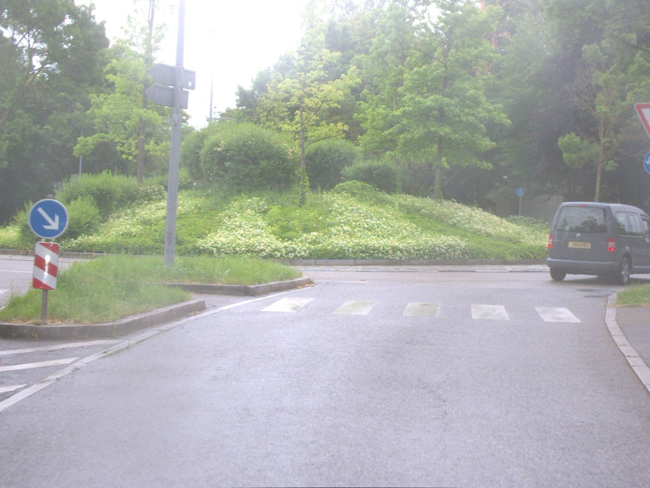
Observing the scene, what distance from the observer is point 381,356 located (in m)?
15.2

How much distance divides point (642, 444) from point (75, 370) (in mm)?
5668

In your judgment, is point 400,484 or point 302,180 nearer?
point 400,484

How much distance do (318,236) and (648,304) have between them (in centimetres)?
1523

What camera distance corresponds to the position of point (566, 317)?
69.4 feet

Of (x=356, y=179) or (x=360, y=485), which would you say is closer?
(x=360, y=485)

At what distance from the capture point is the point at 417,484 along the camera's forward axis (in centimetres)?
814

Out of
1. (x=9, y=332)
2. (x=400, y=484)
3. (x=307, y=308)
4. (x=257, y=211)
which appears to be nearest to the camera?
(x=400, y=484)

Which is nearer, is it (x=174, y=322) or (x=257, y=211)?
(x=174, y=322)

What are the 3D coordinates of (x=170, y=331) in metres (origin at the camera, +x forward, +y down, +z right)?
(16.90, 1.05, -1.87)

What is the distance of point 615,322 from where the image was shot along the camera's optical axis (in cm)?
2004

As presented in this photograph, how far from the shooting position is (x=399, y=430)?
399 inches

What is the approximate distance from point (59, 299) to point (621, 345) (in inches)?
275

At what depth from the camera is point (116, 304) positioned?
1728 cm

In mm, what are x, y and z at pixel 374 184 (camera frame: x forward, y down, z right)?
(43579, -1866, 1556)

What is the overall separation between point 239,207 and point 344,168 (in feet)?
20.6

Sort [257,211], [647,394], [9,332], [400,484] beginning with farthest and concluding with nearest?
[257,211], [9,332], [647,394], [400,484]

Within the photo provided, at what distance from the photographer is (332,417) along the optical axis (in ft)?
35.2

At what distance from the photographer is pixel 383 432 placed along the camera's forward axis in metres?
9.97

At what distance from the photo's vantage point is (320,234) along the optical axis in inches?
1468

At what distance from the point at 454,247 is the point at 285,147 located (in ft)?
24.4

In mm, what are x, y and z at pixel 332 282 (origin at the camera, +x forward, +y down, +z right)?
(28984, 793, 144)

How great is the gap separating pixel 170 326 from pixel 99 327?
1.94 metres
